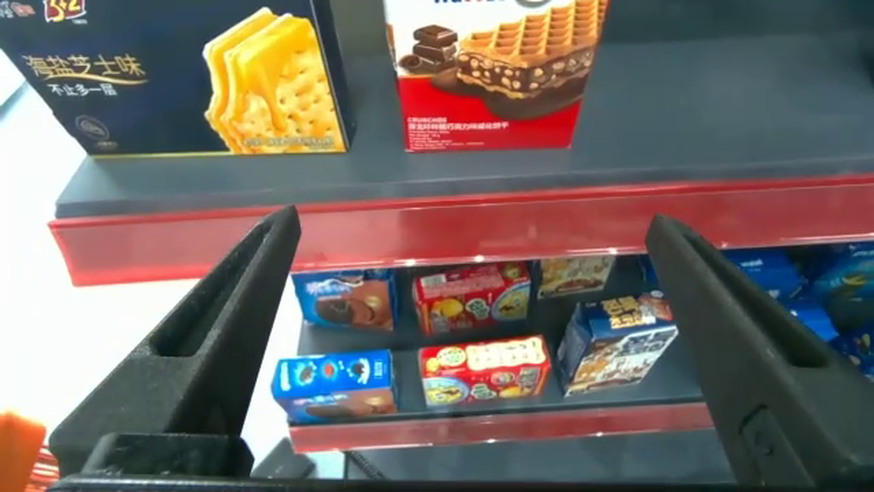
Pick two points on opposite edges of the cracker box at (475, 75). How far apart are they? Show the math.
Physical span ≈ 9.4 cm
Edge pixels: (398, 75), (587, 75)
Span in pixels = 587 − 398 = 189 px
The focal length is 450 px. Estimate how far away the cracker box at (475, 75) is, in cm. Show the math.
Depth = focal length × physical span / span in pixels = 450 × 9.4 / 189 = 22.4 cm
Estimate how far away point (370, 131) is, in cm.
27.3
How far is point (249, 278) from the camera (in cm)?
9.3
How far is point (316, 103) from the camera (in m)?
0.238
